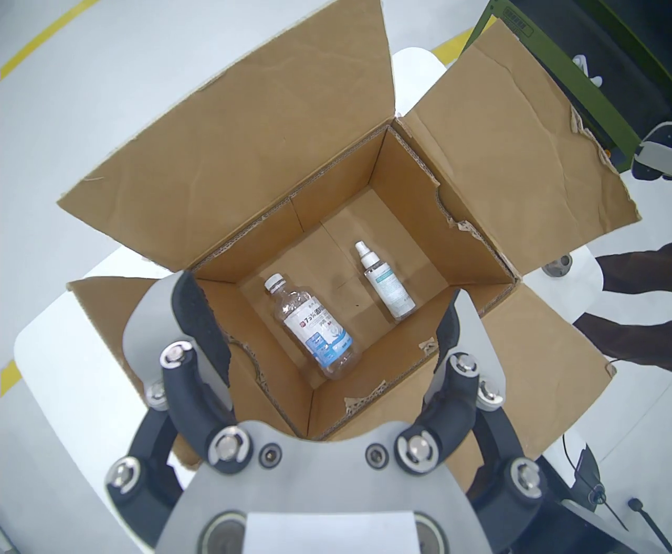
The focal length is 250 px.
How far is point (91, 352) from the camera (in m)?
0.424
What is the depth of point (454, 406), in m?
0.070
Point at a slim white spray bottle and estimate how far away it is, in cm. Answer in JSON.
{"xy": [387, 280], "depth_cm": 38.9}
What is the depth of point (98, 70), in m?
1.123
